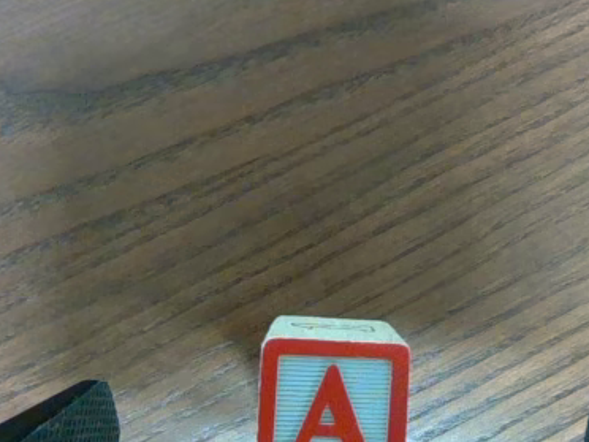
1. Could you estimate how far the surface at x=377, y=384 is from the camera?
9.9 centimetres
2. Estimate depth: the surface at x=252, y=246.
13.2 centimetres
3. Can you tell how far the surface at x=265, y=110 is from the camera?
13.4 centimetres
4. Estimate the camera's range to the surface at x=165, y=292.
13.2 centimetres
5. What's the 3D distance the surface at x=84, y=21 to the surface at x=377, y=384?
11.4 centimetres
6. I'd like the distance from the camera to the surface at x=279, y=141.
13.3 centimetres
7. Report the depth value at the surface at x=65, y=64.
13.6 centimetres
